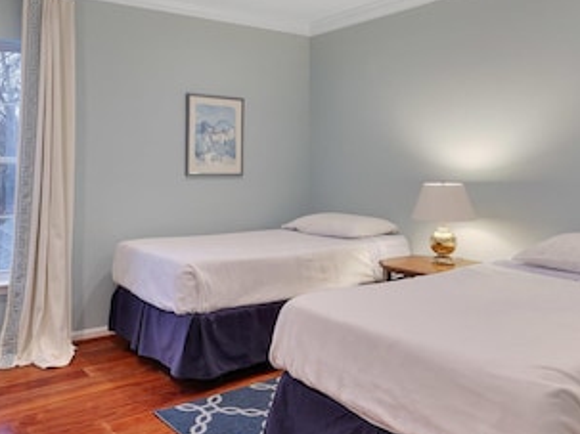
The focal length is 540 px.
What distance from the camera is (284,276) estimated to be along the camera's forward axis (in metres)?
3.50

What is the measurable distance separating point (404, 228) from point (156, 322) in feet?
6.69

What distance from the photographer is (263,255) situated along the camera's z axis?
347 cm

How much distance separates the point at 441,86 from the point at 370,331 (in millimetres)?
2533

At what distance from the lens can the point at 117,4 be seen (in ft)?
12.2

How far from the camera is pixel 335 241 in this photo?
4.00 m

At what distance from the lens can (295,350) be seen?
7.13 ft

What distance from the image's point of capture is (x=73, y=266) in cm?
370

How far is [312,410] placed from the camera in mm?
2148

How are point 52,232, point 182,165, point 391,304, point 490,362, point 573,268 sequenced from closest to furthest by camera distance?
point 490,362 → point 391,304 → point 573,268 → point 52,232 → point 182,165

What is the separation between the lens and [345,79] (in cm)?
464

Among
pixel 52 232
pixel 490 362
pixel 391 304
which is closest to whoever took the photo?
pixel 490 362

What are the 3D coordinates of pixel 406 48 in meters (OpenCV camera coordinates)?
(0.86, -1.28, 4.14)

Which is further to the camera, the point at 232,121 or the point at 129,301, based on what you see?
the point at 232,121

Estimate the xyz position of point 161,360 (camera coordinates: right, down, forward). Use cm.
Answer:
(-77, 84, 323)

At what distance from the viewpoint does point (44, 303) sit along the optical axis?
3.43 metres

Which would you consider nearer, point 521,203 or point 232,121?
point 521,203

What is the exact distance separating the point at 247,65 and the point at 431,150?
165 cm

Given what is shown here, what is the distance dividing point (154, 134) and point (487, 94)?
2346mm

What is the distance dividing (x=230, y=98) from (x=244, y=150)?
1.47 ft

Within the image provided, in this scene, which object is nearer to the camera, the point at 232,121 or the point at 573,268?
the point at 573,268

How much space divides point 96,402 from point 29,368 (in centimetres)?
72

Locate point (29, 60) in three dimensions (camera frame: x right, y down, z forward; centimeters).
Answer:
(-169, -102, 332)
